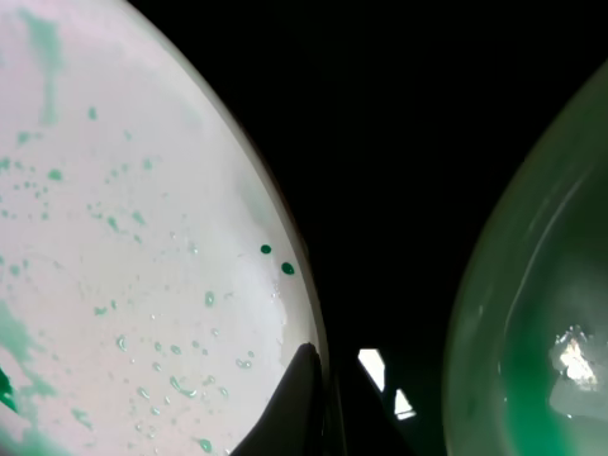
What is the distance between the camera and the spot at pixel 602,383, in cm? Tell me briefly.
Roughly 8.1 cm.
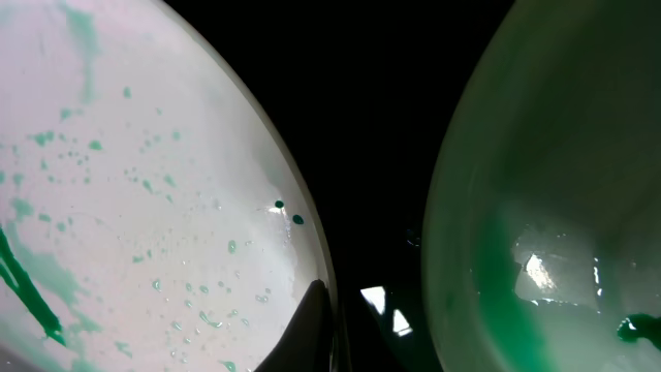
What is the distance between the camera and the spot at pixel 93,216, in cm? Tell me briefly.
Roughly 11.0 cm.
